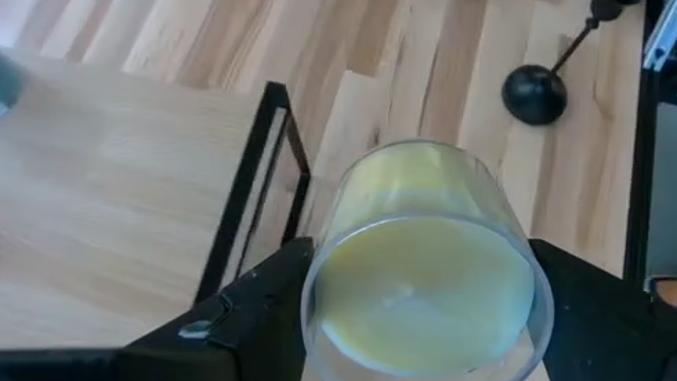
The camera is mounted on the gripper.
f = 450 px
### Quick one: depth of the point at (361, 39), in centimetres?
Close to 48.9 cm.

### Say whether the point at (419, 195) is located less than 4 cm from the camera that shot this.
no

### Along the optical axis, what's the offset from the point at (380, 224) to the point at (339, 131), in centimetres?
Close to 37.7 cm.

### So how far away from us is the point at (154, 71) in this picture, in centimetres?
48.3 cm or so.

### Not the pixel distance, the real one: how far is the point at (154, 71) from the point at (361, 39), in centimetres?
Around 22.1 cm.

### Need to know if the point at (393, 11) is further from the camera than the point at (42, 137).
yes

